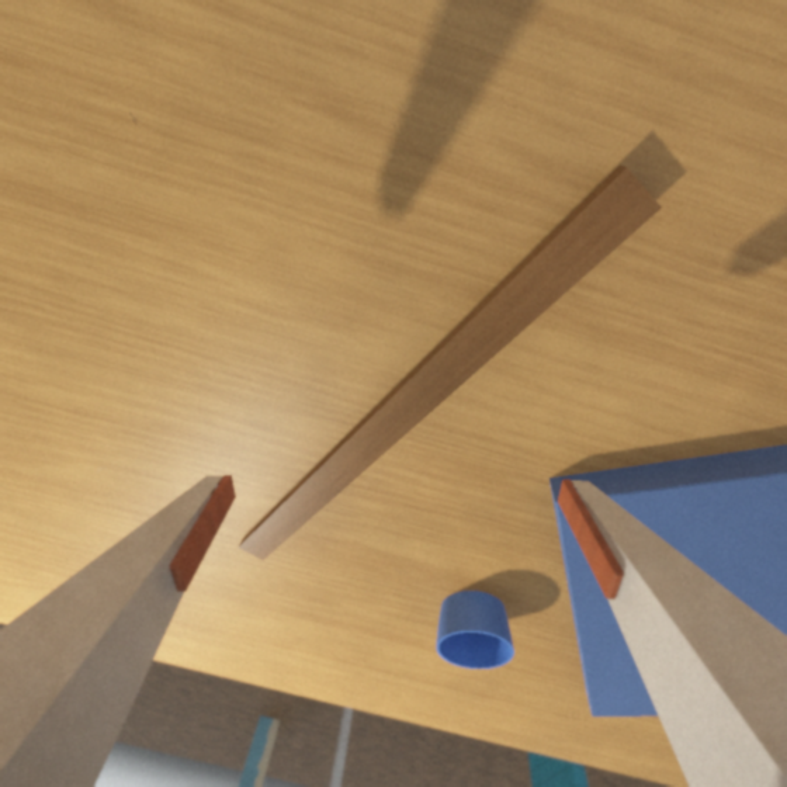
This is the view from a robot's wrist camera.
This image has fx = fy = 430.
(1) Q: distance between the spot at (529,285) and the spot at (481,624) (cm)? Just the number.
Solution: 15
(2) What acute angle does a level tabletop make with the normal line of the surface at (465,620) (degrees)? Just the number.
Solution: 4
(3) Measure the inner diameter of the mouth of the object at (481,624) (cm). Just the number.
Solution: 3
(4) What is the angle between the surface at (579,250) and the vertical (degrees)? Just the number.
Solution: 90
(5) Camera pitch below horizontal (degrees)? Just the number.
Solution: 55
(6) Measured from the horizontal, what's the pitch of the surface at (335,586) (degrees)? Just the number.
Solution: 0
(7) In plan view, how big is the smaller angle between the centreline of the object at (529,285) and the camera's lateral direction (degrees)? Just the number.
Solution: 51
